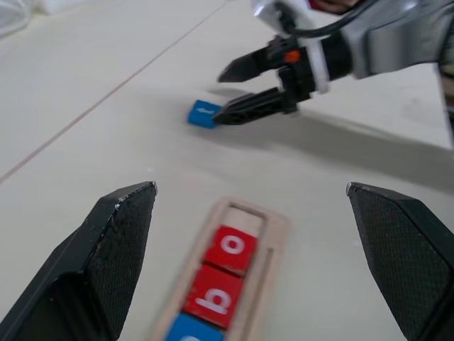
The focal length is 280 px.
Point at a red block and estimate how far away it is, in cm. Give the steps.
Location: (211, 298)
Edges: (204, 319), (224, 273)
Size in pixels = √((224 − 204)² + (319 − 273)²) = 50 px
Physical size ≈ 3.0 cm
Depth = focal length × physical size ÷ size in pixels = 280 × 3.0 ÷ 50 = 16.8 cm
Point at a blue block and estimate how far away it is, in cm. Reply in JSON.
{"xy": [202, 113], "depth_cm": 28.8}
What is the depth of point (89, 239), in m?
0.062
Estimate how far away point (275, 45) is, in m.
0.267
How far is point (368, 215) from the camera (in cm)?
8.7
